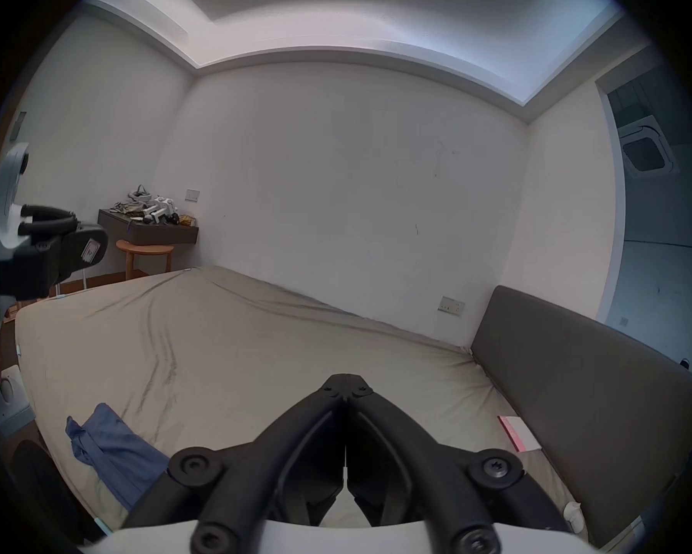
the spot at pixel (167, 185) depth (from camera) = 151 cm
the spot at pixel (373, 130) distance from lens = 125 cm
the spot at pixel (255, 237) depth = 145 cm
the spot at pixel (236, 156) behind the spot at pixel (484, 198) (depth) = 18 cm
direct distance the spot at pixel (484, 198)–the spot at pixel (255, 237) = 160 cm
